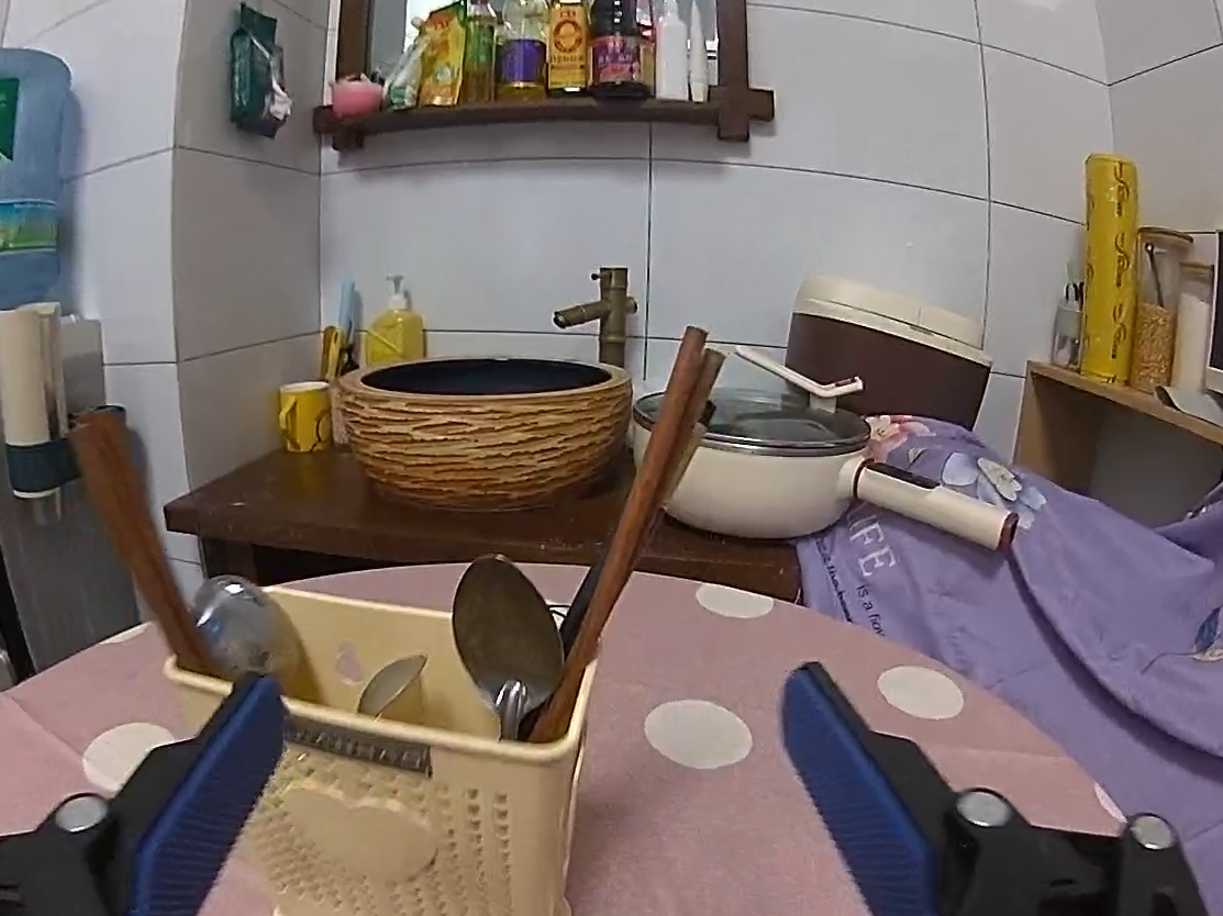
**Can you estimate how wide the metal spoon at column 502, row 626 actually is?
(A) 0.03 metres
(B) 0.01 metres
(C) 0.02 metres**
(A)

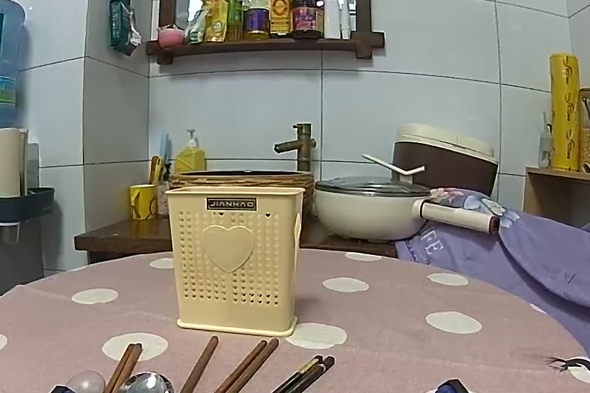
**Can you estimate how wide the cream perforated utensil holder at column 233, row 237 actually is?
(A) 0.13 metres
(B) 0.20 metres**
(A)

